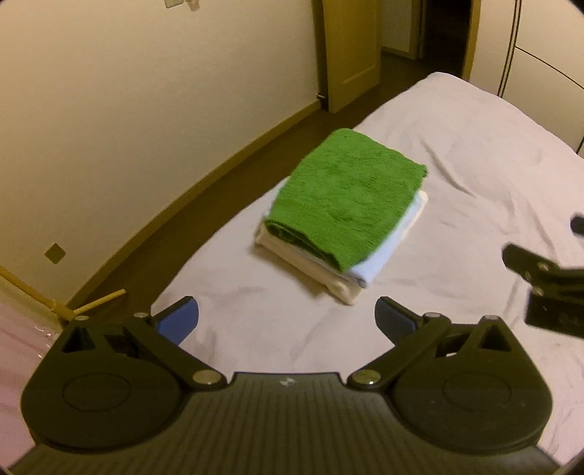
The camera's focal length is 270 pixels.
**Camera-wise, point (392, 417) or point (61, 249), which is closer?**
point (392, 417)

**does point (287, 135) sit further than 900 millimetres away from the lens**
Yes.

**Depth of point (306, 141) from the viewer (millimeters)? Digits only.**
1532

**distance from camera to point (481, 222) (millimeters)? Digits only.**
519

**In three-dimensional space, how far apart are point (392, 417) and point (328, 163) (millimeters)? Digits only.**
452

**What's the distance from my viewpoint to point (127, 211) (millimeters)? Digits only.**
1113

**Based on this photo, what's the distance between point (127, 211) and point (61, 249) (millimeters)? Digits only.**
384

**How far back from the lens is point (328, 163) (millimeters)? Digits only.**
464

